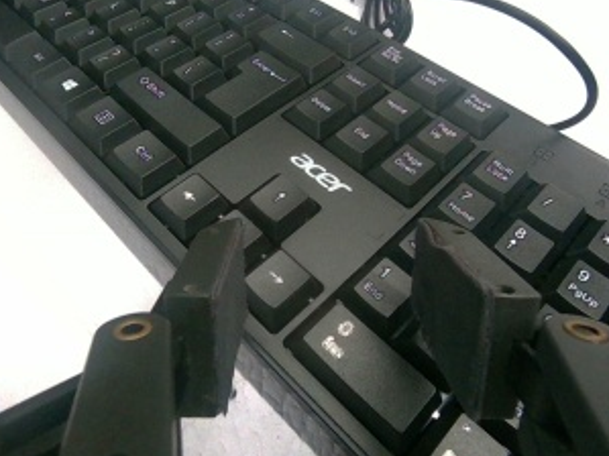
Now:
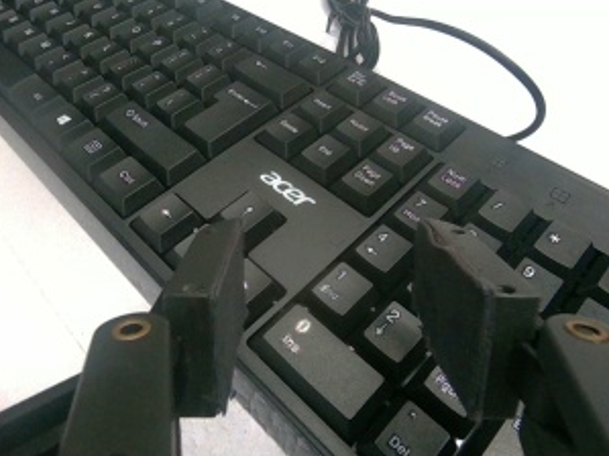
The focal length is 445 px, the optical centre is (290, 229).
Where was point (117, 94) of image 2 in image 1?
[128, 59]
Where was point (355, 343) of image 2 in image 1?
[403, 348]
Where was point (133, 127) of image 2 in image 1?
[148, 97]
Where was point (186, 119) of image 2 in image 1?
[207, 90]
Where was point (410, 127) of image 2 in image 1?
[451, 111]
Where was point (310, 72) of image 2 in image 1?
[341, 44]
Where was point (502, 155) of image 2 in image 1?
[547, 146]
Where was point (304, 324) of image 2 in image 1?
[347, 326]
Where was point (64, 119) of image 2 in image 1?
[69, 84]
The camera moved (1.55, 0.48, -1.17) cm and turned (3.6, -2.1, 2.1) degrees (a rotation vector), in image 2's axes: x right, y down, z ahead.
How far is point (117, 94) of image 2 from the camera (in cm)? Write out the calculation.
Same point in image 1: (128, 59)
Lens distortion: small
With the camera's turn undone = (128, 59) rotated by (-3.6, 2.1, -2.1) degrees = (144, 98)
Shift in x = 144 - 117 = 27 px
Pixels from centre = 144 - 290 = -146 px
Depth = (focal length · move right - pixels from centre · move ahead) / shift = (445 · 1.55 - (-146) · (-1.17)) / 27 = (689.75 - 170.82) / 27 = 518.93 / 27 = 19.2 cm
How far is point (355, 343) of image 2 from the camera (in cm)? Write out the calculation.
Same point in image 1: (403, 348)
Lens distortion: small
With the camera's turn undone = (403, 348) rotated by (-3.6, 2.1, -2.1) degrees = (428, 375)
Shift in x = 428 - 355 = 73 px
Pixels from centre = 428 - 290 = 138 px
Depth = (focal length · move right - pixels from centre · move ahead) / shift = (445 · 1.55 - 138 · (-1.17)) / 73 = (689.75 - (-161.46)) / 73 = 851.21 / 73 = 11.7 cm
